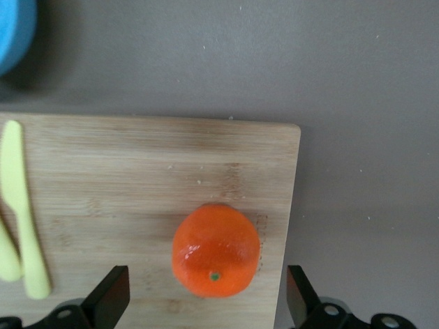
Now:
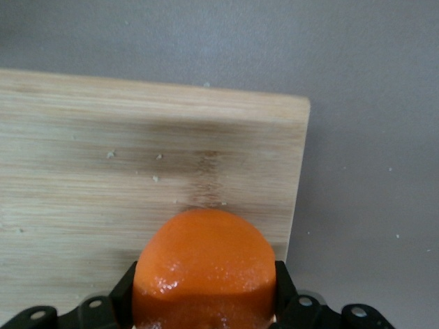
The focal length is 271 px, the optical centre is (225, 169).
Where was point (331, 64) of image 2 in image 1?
[315, 101]
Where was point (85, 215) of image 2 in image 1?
[153, 206]
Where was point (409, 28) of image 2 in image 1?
[370, 74]
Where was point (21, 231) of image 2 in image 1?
[113, 216]
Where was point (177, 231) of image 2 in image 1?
[217, 215]
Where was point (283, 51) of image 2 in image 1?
[282, 93]
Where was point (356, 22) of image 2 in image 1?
[333, 72]
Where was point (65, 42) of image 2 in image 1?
[139, 95]
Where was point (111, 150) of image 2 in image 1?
[170, 164]
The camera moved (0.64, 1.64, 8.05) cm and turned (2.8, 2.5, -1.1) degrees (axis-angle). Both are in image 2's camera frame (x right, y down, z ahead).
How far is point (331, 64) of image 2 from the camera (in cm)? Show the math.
In image 1: (315, 101)
Lens distortion: small
Without the rotation = (315, 101) rotated by (-2.8, -2.5, 1.1) degrees = (302, 117)
Shift in y = 117 - 64 = 53 px
Pixels from centre = 117 - 169 = -52 px
Depth = (focal length × move down - pixels from centre × move ahead) / shift = (271 × 1.64 - (-52) × 8.05) / 53 = (444.44 - (-418.6)) / 53 = 863.04 / 53 = 16.3 cm
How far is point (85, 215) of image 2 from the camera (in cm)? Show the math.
In image 1: (153, 206)
Lens distortion: small
Without the rotation = (153, 206) rotated by (-2.8, -2.5, 1.1) degrees = (139, 219)
Shift in x = 139 - 85 = 54 px
Pixels from centre = 139 - 225 = -86 px
Depth = (focal length × move right - pixels from centre × move ahead) / shift = (271 × 0.64 - (-86) × 8.05) / 54 = (173.44 - (-692.3)) / 54 = 865.74 / 54 = 16.0 cm
